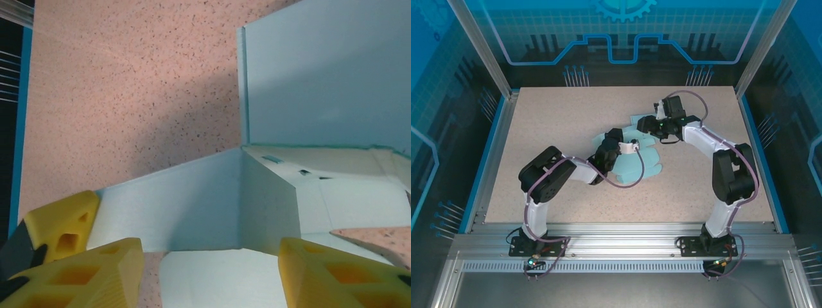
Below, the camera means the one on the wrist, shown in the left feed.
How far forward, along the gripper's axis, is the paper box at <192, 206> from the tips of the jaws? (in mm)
Approximately 14mm
